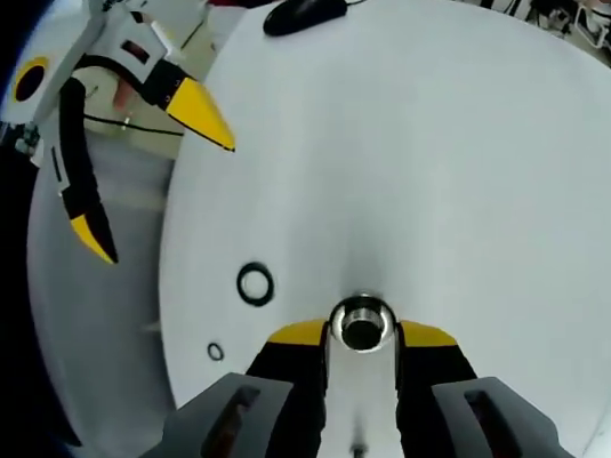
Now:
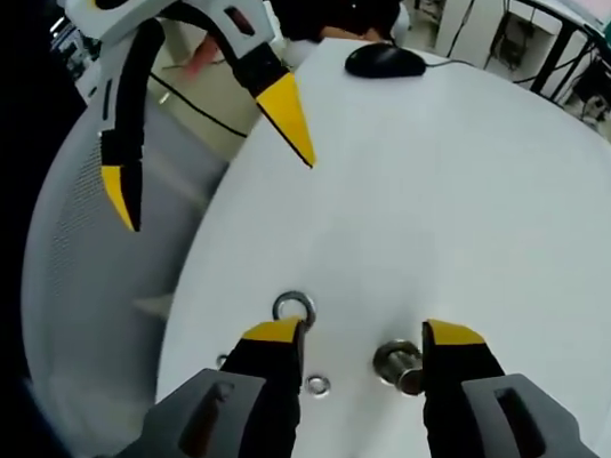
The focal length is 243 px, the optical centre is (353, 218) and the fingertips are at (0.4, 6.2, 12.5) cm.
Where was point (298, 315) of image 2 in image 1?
[261, 286]
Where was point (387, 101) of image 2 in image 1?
[312, 49]
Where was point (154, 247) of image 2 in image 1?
[132, 265]
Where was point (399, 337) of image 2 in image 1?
[367, 289]
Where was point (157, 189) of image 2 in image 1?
[121, 217]
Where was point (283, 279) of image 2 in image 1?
[242, 253]
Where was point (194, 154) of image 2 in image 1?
[142, 167]
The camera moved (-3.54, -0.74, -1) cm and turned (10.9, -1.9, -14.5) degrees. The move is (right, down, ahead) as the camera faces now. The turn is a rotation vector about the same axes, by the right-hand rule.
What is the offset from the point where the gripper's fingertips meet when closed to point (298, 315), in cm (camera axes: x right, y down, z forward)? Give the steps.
Match in image 1: (261, 286)
Lens distortion: too large to triangulate
Depth ≈ 17.5 cm
Right of the camera ≈ -4.3 cm
Down from the camera ≈ 7.6 cm
From the fingertips = (right, down, depth) - fingertips = (-4.3, 7.6, 17.5) - (0.4, 6.2, 12.5) = (-4.7, 1.4, 5.0) cm
If I closed now, would that point be between the fingertips? no
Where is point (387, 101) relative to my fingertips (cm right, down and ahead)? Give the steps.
Match in image 1: (312, 49)
Lens distortion: too large to triangulate
Depth ≈ 26.3 cm
Right of the camera ≈ 4.0 cm
Down from the camera ≈ -13.9 cm
From the fingertips = (right, down, depth) - fingertips = (4.0, -13.9, 26.3) - (0.4, 6.2, 12.5) = (3.6, -20.1, 13.8) cm
If I closed now, would that point be between the fingertips? no
